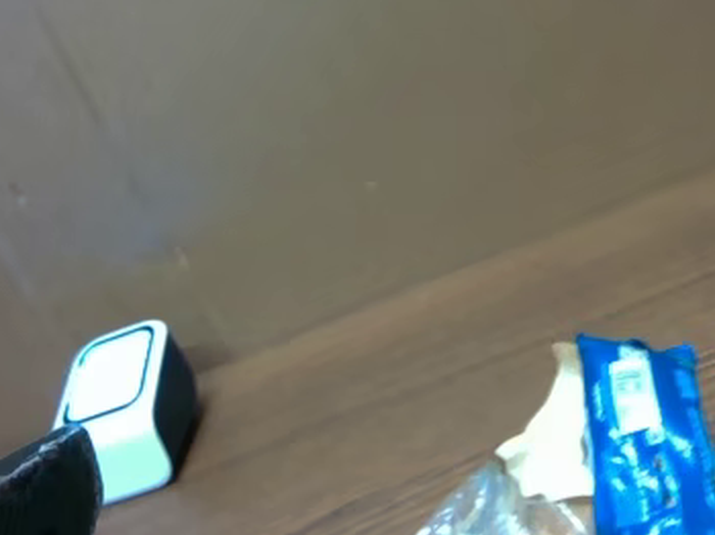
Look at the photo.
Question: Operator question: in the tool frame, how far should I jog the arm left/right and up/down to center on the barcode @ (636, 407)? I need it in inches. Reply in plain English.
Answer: You'd move 3.8 in right and 4.8 in down.

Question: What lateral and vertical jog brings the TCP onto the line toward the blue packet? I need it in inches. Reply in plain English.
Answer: Just 3.7 in right and 5.5 in down.

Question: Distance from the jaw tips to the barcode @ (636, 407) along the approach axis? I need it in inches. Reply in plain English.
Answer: About 6.2 in along the axis.

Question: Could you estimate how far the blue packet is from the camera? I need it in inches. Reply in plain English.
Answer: 10.1 in.

